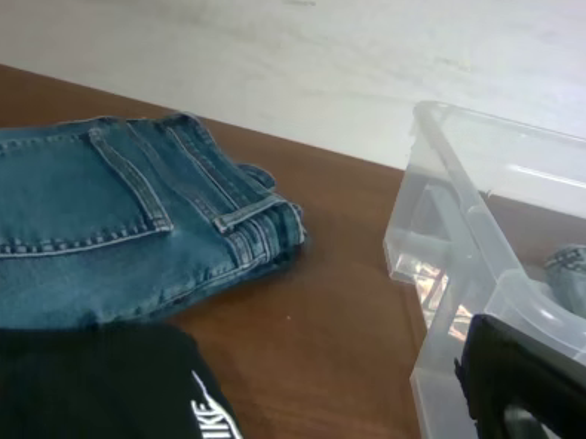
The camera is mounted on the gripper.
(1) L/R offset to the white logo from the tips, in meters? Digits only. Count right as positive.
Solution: -0.013
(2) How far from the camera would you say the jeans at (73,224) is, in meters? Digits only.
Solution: 0.310
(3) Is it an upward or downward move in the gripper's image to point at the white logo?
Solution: down
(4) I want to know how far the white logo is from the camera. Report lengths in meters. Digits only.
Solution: 0.240
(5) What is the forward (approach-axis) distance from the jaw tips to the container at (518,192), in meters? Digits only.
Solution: 0.305
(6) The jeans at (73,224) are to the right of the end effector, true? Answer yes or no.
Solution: no
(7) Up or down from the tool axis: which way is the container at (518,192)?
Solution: down
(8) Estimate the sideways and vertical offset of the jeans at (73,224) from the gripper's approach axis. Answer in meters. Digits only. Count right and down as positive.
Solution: [-0.104, 0.094]
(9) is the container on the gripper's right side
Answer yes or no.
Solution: yes
